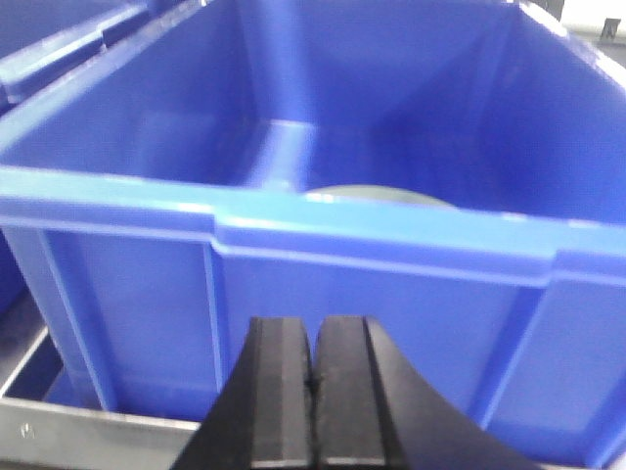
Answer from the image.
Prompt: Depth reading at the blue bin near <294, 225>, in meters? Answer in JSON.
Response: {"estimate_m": 0.169}

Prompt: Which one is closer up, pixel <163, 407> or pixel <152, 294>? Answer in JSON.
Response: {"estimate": "pixel <152, 294>"}

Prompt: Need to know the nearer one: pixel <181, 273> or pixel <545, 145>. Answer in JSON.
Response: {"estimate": "pixel <181, 273>"}

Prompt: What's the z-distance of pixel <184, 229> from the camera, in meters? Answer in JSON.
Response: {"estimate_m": 0.173}

